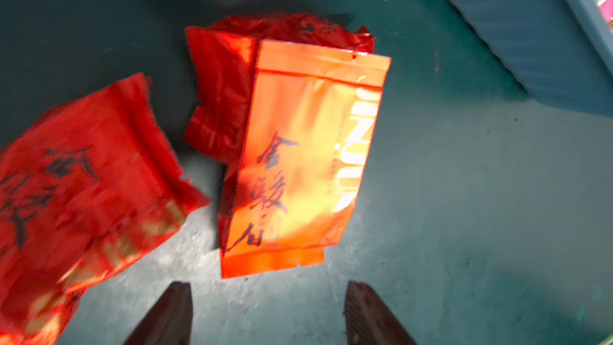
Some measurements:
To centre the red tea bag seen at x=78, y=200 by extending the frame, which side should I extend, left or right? left
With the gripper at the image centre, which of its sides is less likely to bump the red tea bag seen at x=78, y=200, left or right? right
